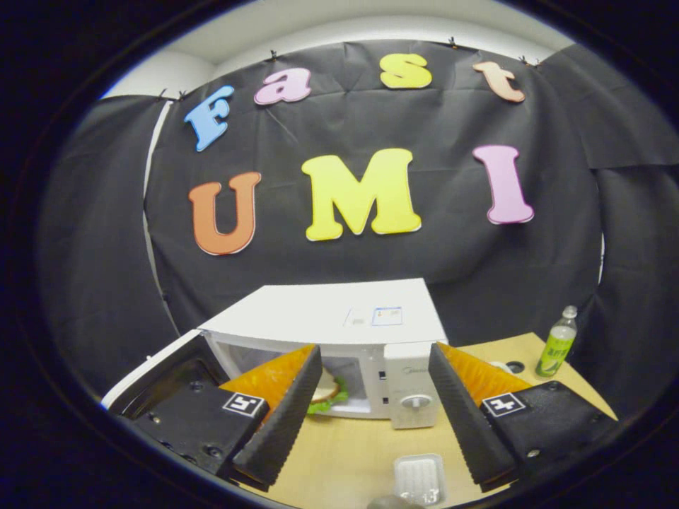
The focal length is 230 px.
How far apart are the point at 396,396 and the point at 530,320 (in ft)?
2.24

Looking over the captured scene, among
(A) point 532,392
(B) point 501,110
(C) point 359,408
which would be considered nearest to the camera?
(A) point 532,392

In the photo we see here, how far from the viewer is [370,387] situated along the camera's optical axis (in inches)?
11.52

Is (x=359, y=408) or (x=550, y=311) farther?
(x=550, y=311)

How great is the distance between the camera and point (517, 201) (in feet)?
1.79

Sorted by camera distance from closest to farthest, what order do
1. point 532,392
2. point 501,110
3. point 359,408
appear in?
point 532,392, point 359,408, point 501,110

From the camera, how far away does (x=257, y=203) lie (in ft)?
2.39

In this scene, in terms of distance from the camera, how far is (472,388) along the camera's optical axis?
0.07 meters

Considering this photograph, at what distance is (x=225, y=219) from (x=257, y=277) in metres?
0.27

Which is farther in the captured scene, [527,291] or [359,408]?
[527,291]

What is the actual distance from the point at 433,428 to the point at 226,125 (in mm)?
1246

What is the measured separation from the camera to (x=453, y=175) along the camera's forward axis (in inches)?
23.97

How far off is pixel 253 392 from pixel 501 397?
4.35 inches

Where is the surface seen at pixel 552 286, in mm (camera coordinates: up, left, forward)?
(-126, -743, 530)

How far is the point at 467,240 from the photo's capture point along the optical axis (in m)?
0.61

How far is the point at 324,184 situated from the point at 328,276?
1.097 ft

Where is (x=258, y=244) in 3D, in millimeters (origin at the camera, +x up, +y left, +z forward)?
(40, 279, 745)

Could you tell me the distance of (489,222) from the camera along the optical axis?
1.920 feet

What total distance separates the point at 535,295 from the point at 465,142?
64.9 centimetres

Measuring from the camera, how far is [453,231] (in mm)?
621

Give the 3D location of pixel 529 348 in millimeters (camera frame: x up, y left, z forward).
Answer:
(-301, -523, 416)

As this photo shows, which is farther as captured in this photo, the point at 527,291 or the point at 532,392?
the point at 527,291

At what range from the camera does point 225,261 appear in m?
0.78
